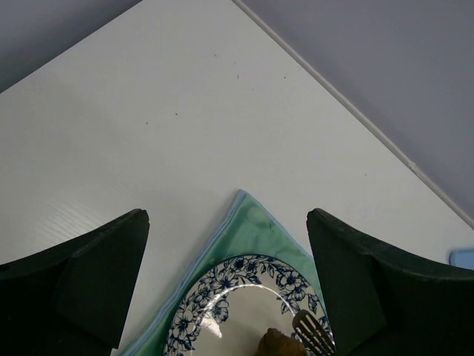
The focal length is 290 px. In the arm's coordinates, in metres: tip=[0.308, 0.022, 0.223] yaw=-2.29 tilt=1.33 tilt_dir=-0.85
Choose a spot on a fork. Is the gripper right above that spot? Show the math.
Fork: pixel (315, 337)
Where the gripper would land: (149, 263)
Gap right in the image: about 0.216 m
Gap up in the image: about -0.083 m
Image right, in the arm's axes = (cos(yaw), sin(yaw)) = (cos(-2.29), sin(-2.29)) = (-0.659, -0.752)
Image up, in the arm's axes = (-sin(yaw), cos(yaw)) = (0.752, -0.659)
Move = gap right * image right + gap up * image up = 0.216 * (-0.659, -0.752) + (-0.083) * (0.752, -0.659) = (-0.205, -0.108) m
New position = tip + move = (0.308, 0.022) + (-0.205, -0.108) = (0.103, -0.086) m
Length of the move = sqrt((-0.205)^2 + (-0.108)^2) = 0.232 m
Lined up (within 0.02 m)? 0.232 >= 0.02, so no
